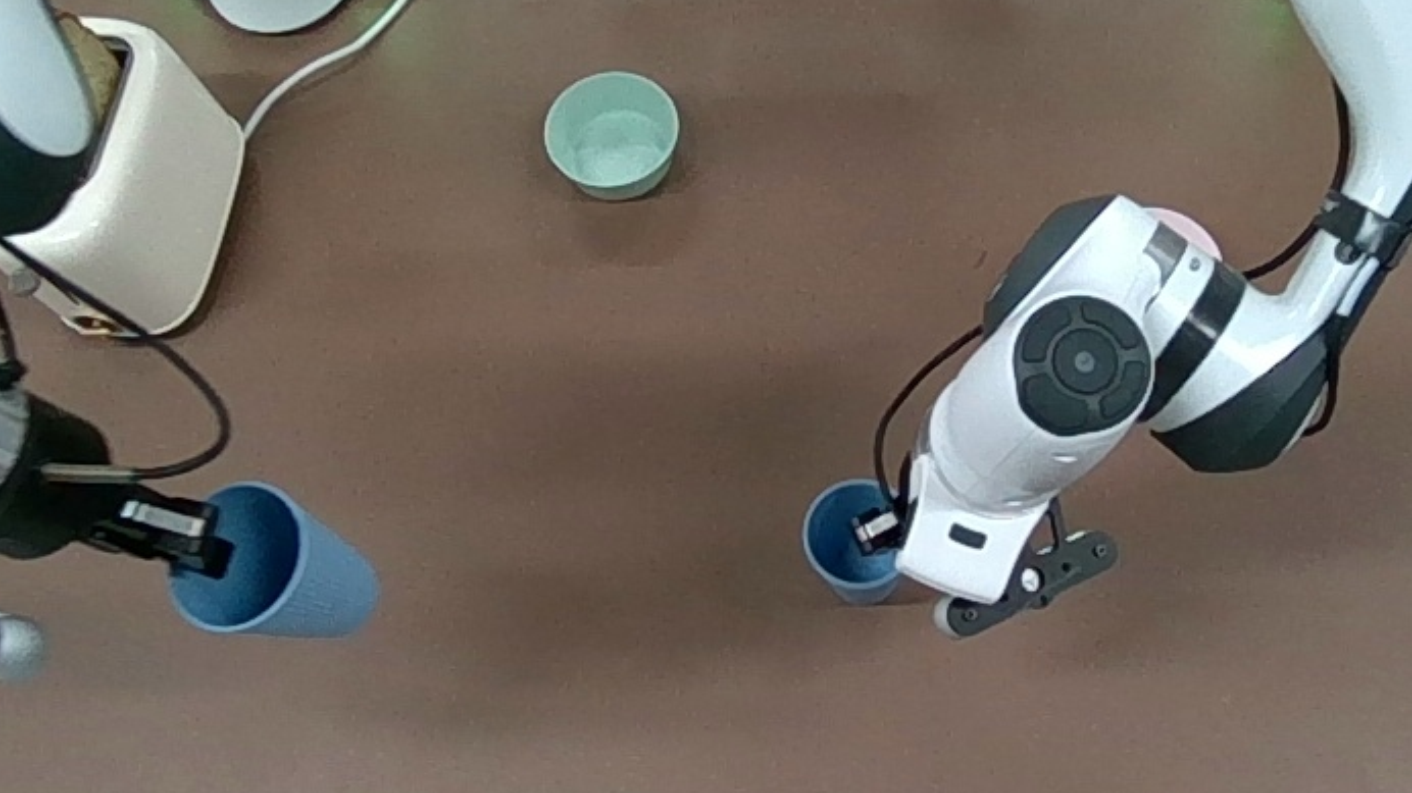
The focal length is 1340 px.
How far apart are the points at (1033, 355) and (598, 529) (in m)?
0.56
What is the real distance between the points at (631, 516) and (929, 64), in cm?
51.2
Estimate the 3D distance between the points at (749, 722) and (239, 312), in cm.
58.6
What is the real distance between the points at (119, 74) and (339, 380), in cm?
29.7
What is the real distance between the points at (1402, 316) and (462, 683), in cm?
85.7
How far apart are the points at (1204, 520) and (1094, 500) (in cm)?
9.2
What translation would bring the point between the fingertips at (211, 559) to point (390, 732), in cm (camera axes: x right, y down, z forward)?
0.7, 16.5, 30.0
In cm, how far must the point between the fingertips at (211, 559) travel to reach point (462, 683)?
34.6
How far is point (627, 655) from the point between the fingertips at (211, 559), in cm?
38.6
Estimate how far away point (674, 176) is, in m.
1.24
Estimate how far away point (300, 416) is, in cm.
116.0
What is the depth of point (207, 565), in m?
0.74
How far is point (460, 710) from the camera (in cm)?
106.6
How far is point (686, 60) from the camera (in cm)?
127.5
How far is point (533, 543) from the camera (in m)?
1.12
